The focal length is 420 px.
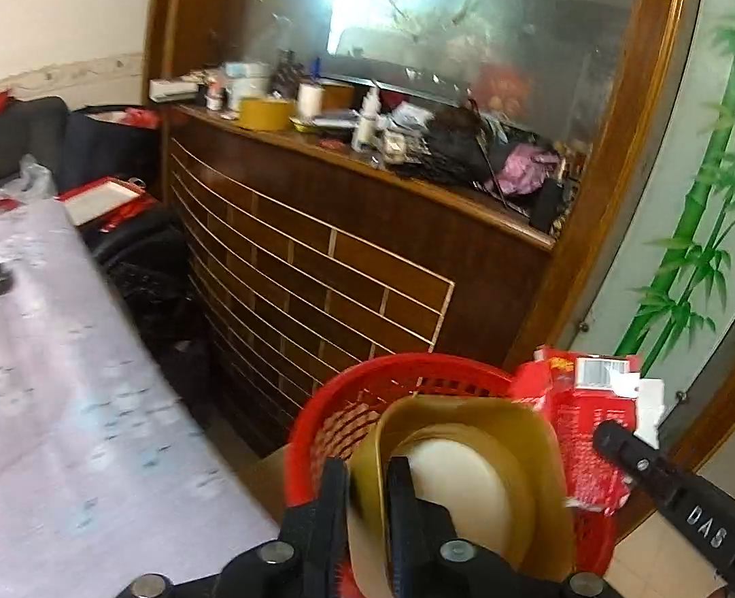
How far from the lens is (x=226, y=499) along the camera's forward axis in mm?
218

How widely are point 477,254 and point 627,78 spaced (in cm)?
28.8

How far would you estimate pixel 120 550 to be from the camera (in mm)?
171

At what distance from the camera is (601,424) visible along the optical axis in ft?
0.499

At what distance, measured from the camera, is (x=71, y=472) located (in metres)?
0.202

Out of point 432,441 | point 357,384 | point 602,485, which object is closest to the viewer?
point 432,441

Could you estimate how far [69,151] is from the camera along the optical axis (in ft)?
3.288

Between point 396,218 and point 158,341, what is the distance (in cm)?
70.9

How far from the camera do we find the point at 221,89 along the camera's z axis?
2.755 ft

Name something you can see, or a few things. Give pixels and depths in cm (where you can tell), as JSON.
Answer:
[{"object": "red mesh basket", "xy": [316, 426]}, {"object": "gold cup", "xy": [534, 454], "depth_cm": 11.6}, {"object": "lilac flowered cloth", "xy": [30, 420], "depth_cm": 22.5}, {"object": "wooden cabinet", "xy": [336, 262], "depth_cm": 66.4}, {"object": "carton", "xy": [587, 408], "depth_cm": 15.5}]

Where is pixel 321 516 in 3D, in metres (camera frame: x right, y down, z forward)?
(-0.010, 0.048, 0.083)

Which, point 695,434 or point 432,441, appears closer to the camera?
point 432,441

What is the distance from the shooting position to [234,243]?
844 millimetres

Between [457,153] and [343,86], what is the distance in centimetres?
38.2

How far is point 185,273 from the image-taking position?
1.072 m

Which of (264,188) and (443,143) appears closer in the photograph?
(443,143)

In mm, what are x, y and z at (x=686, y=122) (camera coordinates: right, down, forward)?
(402, -246, 387)

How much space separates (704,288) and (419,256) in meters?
0.406
